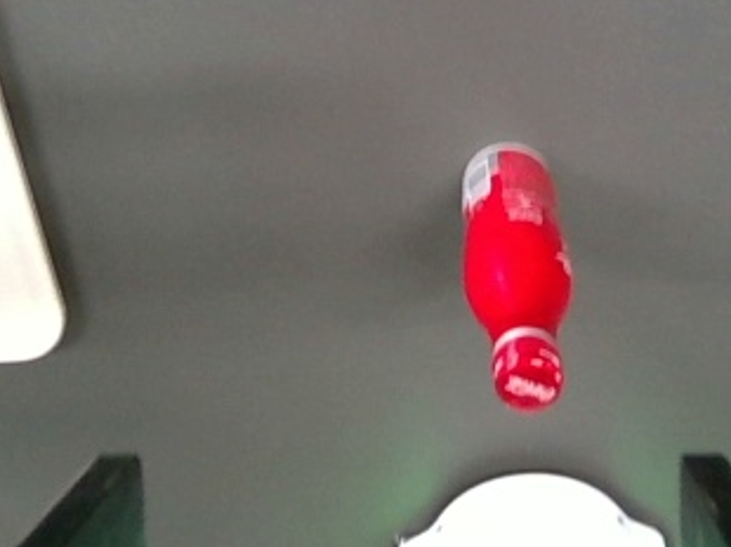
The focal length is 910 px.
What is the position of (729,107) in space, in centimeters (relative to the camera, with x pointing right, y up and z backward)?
(21.0, 9.5, -49.9)

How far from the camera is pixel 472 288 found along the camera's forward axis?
1.376 feet

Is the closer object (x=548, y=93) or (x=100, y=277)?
(x=548, y=93)

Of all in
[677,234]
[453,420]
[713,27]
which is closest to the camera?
[713,27]

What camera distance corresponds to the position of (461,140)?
0.52 m

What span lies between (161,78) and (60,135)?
0.07 metres

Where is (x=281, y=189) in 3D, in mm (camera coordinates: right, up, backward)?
(-49, 51, -550)

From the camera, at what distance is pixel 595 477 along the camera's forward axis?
25.28 inches

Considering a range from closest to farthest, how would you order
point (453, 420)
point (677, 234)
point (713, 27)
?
point (713, 27) → point (677, 234) → point (453, 420)

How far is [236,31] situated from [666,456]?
40.0cm

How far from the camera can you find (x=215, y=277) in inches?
23.01

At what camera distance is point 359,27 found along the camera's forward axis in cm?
49.4

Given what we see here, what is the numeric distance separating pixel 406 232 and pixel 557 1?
0.17m

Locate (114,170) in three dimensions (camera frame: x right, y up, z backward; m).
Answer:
(-0.148, 0.062, -0.552)

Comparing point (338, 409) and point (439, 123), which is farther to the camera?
point (338, 409)

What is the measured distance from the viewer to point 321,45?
0.50 metres

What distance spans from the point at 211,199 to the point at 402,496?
0.26 m

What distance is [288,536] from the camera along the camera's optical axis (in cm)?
68.7

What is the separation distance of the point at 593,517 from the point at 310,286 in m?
0.27

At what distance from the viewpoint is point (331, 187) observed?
1.793 ft

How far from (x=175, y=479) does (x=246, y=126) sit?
27.1 cm

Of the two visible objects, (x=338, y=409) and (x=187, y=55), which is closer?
(x=187, y=55)

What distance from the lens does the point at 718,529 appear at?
0.11 meters
